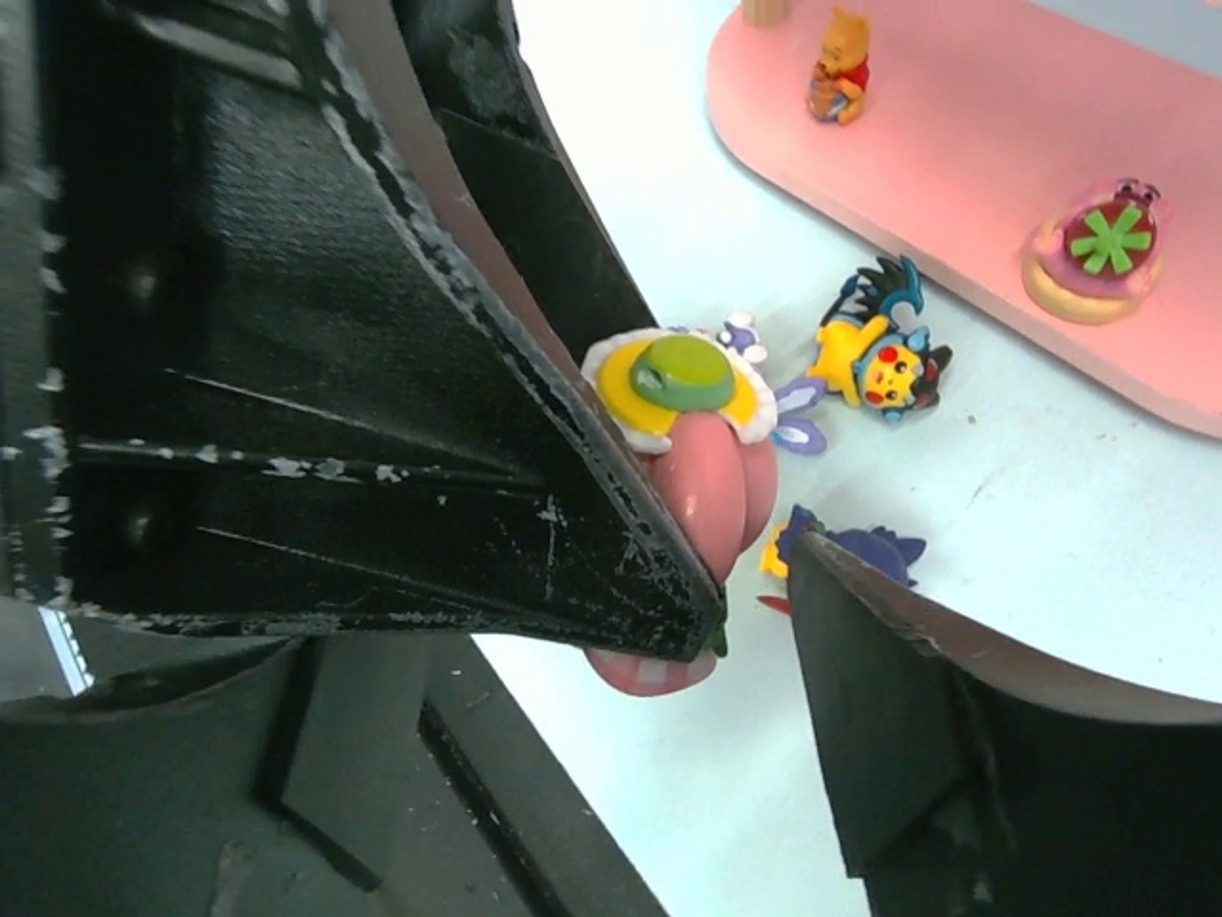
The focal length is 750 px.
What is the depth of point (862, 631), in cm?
10.5
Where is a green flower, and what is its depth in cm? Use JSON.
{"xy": [1098, 239], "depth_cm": 29.1}
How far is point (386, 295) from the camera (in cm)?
7.6
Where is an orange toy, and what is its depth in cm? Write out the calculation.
Pixel: (837, 65)
Opposite edges: (816, 62), (869, 69)
Apparent span = sqrt((869 - 816)^2 + (69 - 62)^2) = 53 px
True span: about 2.8 cm
Distance from the camera = focal length * true span / apparent span = 750 * 2.8 / 53 = 39.6 cm
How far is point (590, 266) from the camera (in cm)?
14.5
